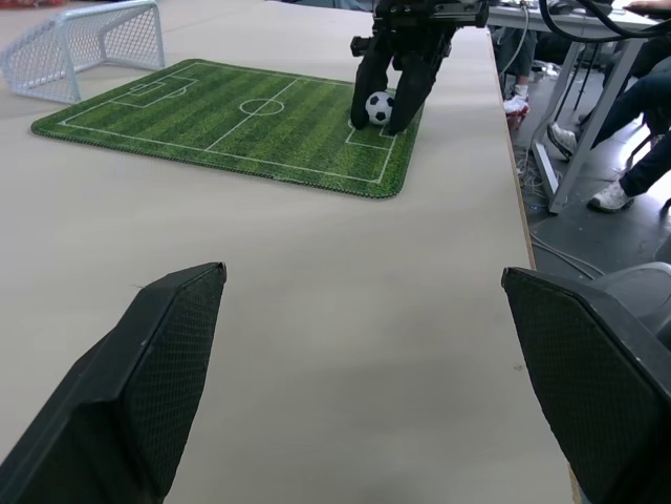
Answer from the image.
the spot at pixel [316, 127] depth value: 28.3 centimeters
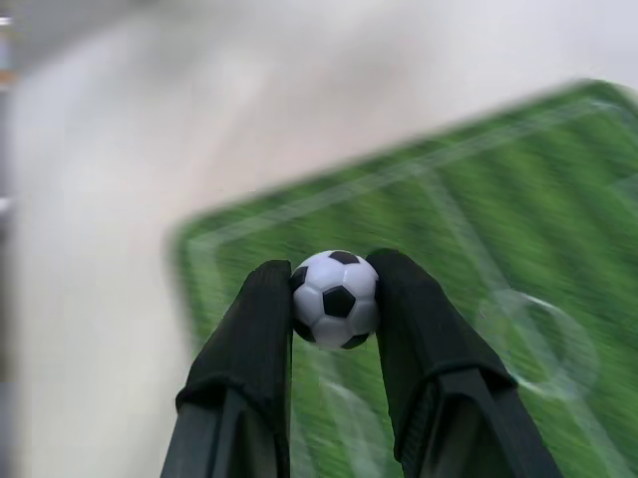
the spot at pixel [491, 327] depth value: 15.4 centimeters
